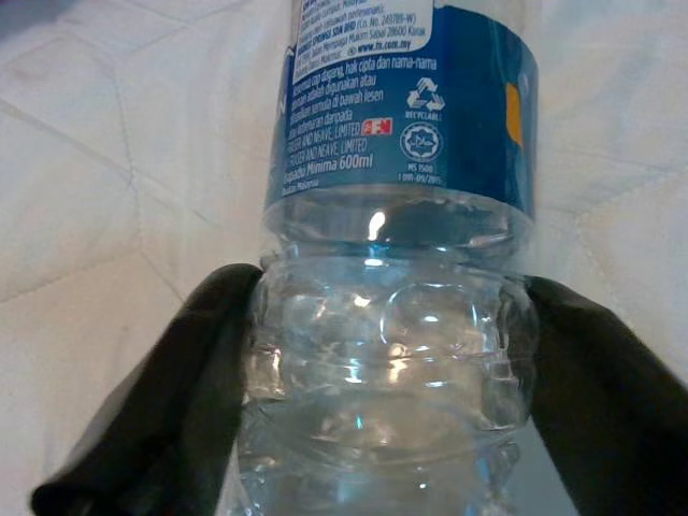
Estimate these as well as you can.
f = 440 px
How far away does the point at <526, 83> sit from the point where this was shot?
About 3.6 inches from the camera.
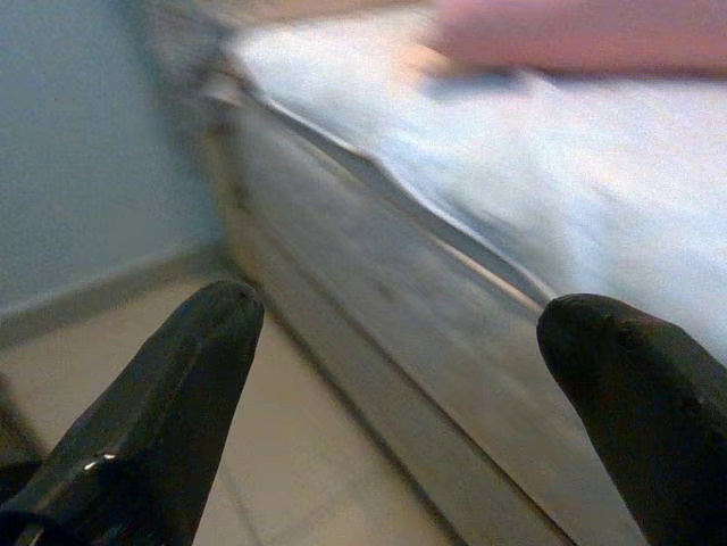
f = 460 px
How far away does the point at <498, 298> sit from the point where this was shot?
About 15.7 inches from the camera.
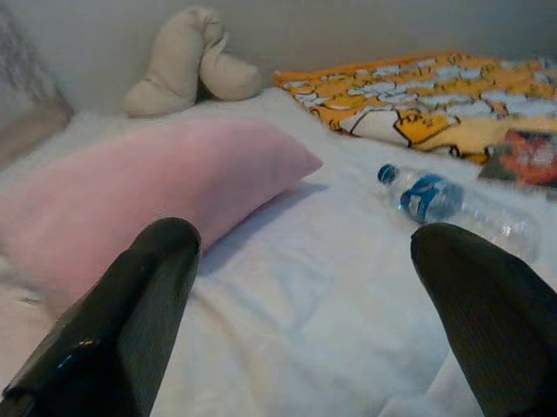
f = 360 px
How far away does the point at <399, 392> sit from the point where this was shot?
About 12.0 inches from the camera.
